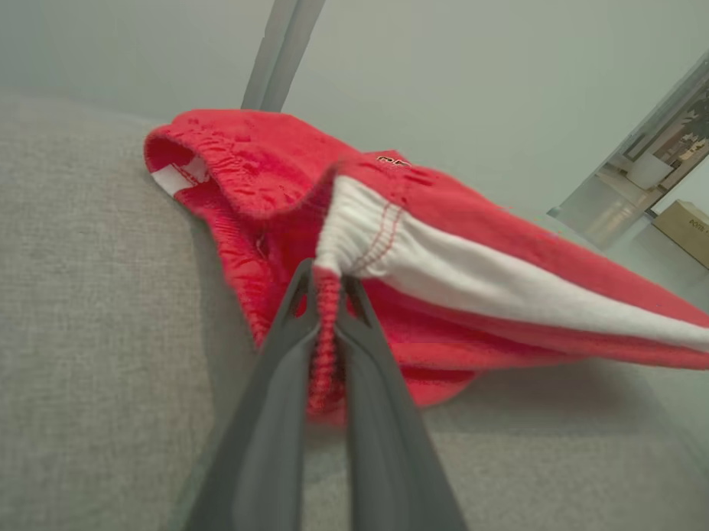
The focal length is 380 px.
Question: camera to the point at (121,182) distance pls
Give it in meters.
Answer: 0.175

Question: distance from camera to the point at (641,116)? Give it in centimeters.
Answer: 101.9

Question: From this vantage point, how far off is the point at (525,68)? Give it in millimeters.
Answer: 761

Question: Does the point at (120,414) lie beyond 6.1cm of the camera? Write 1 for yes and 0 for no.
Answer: 1

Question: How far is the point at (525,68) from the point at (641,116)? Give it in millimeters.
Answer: 484

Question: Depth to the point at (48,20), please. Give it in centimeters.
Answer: 37.9

